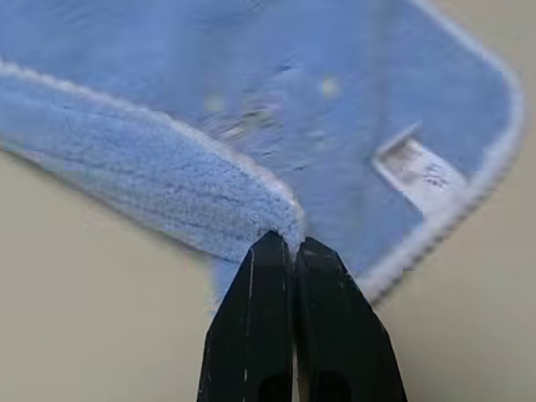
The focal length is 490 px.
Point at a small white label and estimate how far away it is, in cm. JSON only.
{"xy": [415, 172], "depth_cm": 18.1}
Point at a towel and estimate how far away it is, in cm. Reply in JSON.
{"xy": [227, 74], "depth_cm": 17.9}
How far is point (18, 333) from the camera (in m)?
0.144
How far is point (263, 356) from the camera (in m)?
0.084
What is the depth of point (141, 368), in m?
0.144
